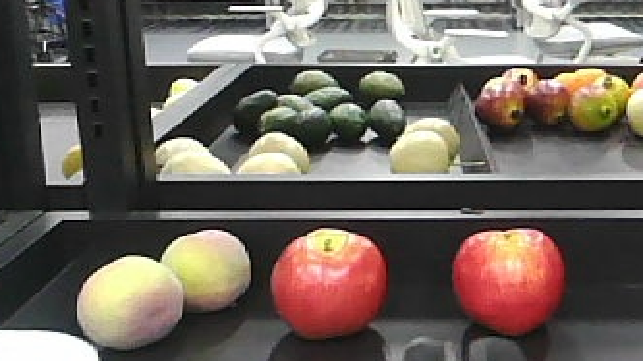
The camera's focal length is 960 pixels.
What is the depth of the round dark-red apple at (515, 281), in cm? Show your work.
Physical size ≈ 9.6 cm
Endpoints: (452, 281), (564, 281)
Size in pixels = 564 − 452 = 112 px
Depth = focal length × physical size / size in pixels = 960 × 9.6 / 112 = 82.3 cm
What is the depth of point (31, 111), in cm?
99.4
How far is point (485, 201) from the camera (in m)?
1.023
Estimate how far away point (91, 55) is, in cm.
90.7
